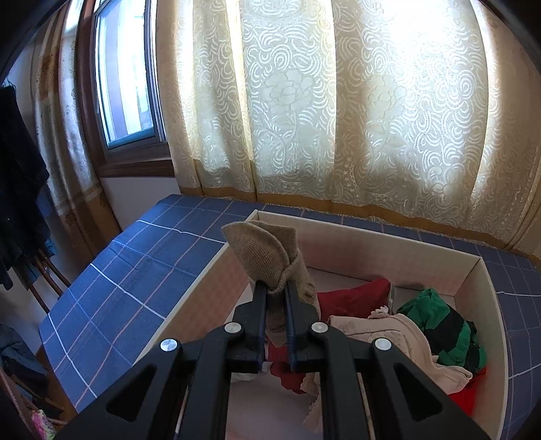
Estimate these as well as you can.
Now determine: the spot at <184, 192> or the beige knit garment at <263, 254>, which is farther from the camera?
spot at <184, 192>
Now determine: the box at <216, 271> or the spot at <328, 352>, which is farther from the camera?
box at <216, 271>
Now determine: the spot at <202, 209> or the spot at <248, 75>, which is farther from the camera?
spot at <202, 209>
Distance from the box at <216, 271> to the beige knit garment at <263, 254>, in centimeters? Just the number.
12.8
